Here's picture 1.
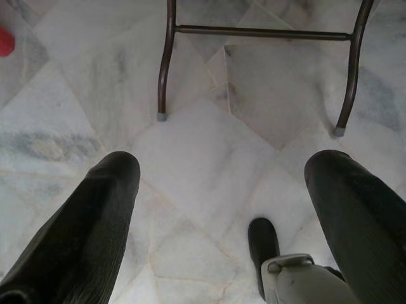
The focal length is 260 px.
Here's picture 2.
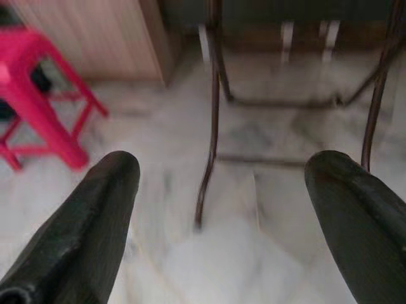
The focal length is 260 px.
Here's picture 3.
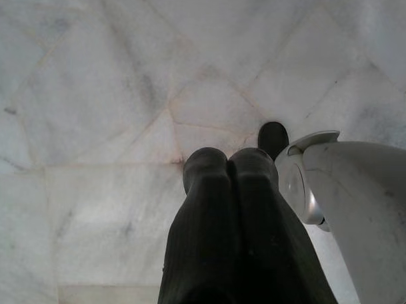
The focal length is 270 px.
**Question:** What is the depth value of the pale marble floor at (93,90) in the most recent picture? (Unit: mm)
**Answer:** It's roughly 631 mm from the lens.

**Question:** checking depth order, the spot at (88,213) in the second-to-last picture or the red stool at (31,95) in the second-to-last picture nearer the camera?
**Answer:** It looks like the spot at (88,213) in the second-to-last picture is nearer.

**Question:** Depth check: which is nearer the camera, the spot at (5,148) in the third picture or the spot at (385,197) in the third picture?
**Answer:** The spot at (385,197) in the third picture, I think.

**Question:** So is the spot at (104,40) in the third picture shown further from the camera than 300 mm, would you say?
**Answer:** yes

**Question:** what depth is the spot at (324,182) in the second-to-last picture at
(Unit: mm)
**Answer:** It's roughly 89 mm from the lens.

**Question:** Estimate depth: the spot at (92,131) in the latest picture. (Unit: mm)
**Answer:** Around 641 mm.

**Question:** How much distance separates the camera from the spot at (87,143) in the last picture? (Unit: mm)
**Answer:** About 645 mm.

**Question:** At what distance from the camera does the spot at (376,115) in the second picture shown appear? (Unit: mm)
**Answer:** 652 mm from the camera.

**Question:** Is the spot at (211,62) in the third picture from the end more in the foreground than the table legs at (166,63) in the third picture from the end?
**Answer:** no

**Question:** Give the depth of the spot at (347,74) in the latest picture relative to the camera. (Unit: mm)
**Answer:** Roughly 583 mm.

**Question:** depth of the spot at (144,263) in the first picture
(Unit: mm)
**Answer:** The spot at (144,263) in the first picture sits about 633 mm away.

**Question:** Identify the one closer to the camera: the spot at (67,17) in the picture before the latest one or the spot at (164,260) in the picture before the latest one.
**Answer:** The spot at (164,260) in the picture before the latest one, by the look of it.

